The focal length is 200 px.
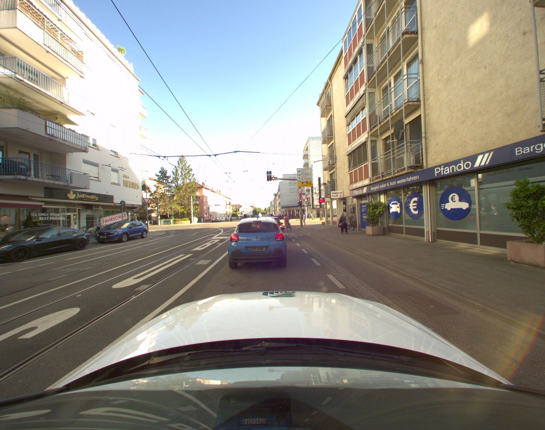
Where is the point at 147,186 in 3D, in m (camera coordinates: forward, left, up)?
(61.28, 38.68, 8.05)

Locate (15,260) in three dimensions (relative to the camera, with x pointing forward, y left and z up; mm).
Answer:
(8966, 11479, -2019)

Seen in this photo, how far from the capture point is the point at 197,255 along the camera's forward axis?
8135mm

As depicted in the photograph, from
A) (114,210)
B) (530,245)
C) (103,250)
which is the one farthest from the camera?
(114,210)

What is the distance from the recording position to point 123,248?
11232 mm

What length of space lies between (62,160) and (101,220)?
22.2ft

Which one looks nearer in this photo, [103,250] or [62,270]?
[62,270]

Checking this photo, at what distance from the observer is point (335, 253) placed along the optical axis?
7.83 meters

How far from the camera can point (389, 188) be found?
10.6 meters

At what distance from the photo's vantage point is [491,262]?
16.0ft

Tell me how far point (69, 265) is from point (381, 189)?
13.8 m

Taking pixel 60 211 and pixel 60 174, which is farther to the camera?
pixel 60 211

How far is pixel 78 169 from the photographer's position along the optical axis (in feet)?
53.3

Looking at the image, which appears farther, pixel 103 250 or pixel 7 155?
pixel 7 155

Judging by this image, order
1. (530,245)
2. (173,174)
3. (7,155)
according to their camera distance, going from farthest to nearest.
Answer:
(173,174)
(7,155)
(530,245)

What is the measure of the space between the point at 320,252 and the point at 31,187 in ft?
59.7

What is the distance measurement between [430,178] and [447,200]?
100cm

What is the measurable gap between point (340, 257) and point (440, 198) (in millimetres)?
4613

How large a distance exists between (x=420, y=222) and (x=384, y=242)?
71.9 inches

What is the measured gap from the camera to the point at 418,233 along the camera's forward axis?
9.02 metres

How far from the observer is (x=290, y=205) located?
74182mm

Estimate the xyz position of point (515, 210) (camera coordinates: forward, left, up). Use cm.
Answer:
(459, -540, 8)

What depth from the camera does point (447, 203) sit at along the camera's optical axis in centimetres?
751
